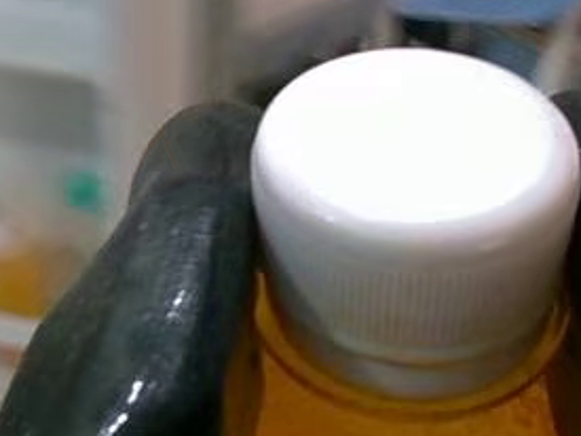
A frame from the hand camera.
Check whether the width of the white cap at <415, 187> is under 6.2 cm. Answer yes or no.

Yes.

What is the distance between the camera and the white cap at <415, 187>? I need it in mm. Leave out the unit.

68

